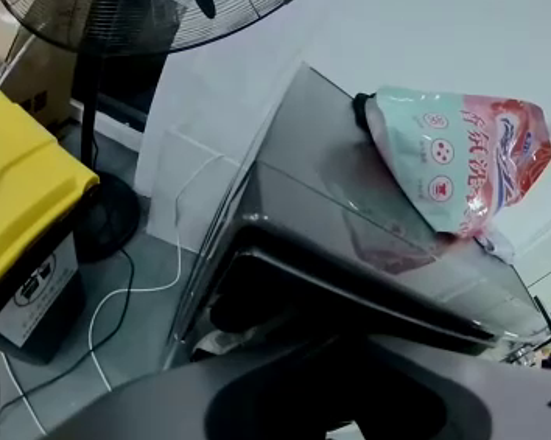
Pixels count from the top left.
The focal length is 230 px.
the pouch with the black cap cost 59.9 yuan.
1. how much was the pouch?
59.9 yuan
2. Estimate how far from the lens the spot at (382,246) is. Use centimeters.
12.6 cm
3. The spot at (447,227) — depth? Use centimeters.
17.5 cm
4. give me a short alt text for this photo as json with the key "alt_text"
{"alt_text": "a mint and pink pouch on a shiny dark grey surface, with a black fan and a yellow-topped bin on the left"}
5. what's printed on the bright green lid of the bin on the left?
the lid on the left is yellow, not green, and i can't see any print on it.
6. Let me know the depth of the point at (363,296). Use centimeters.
11.0 cm
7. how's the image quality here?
a bit soft and blurry
